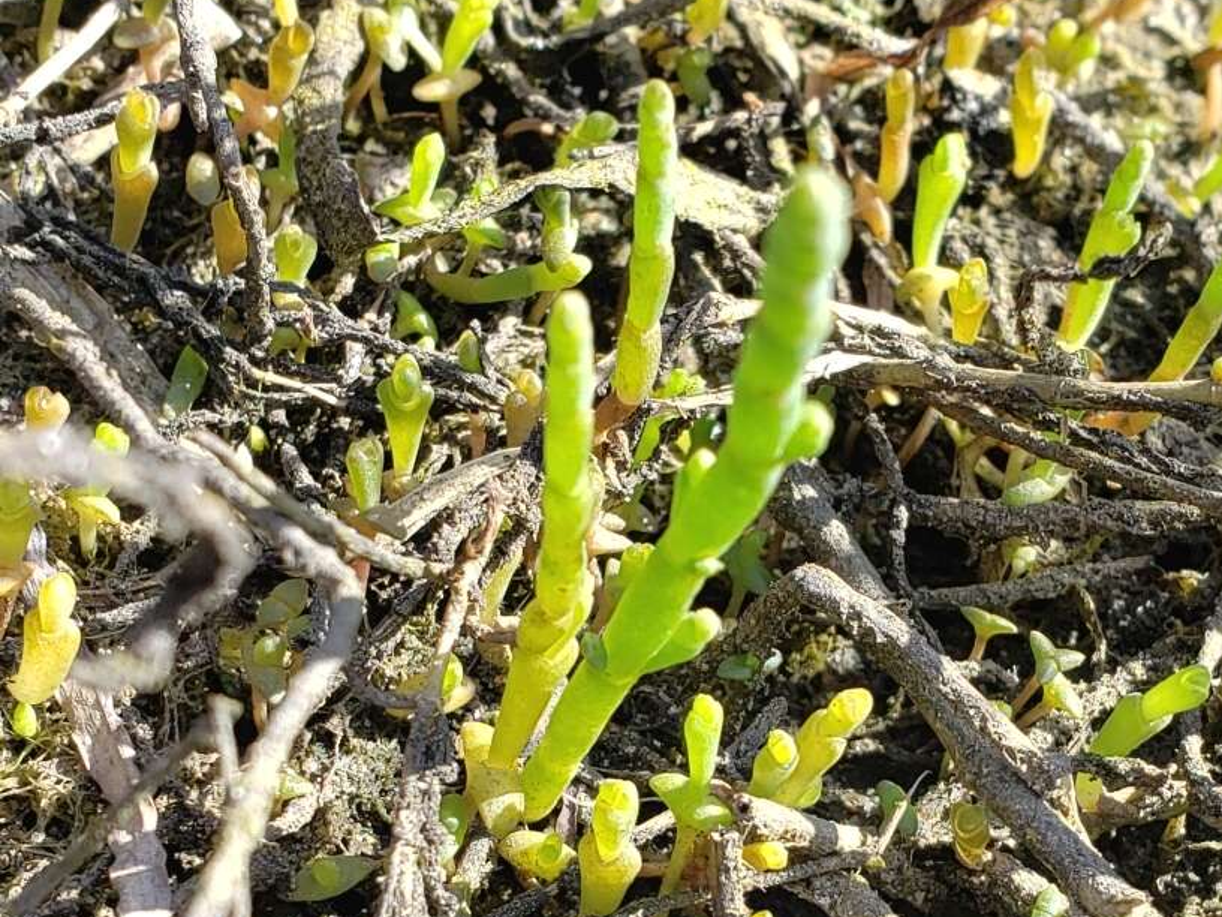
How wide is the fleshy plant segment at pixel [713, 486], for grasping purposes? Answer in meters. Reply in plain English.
In reality, the fleshy plant segment at pixel [713, 486] is 0.006 m wide.

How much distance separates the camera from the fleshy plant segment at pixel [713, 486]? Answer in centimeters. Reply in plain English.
The estimated depth of the fleshy plant segment at pixel [713, 486] from the camera is 18.7 cm.

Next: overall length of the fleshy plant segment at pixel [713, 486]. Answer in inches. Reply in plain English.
A ruler laid along the fleshy plant segment at pixel [713, 486] would read about 2.0 in.

